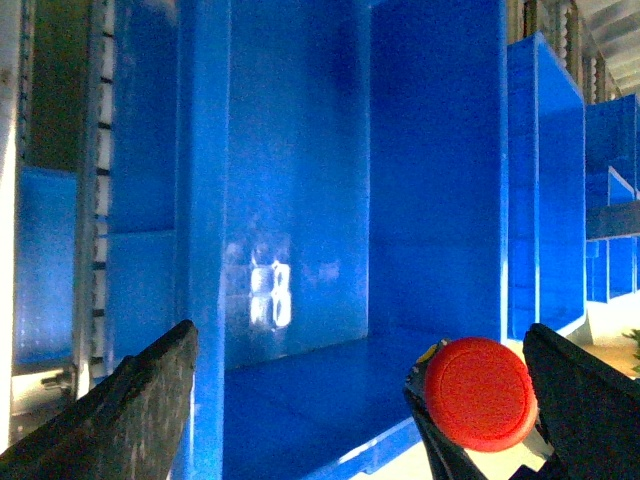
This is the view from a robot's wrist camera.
Operator: Can you confirm the jaws are lined up with the red button to within 2 cm? Return JSON.
Robot: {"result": false}
Operator: Distance the end effector must still advance to come level with the red button (cm)? Return JSON.
Robot: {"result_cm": 1.2}
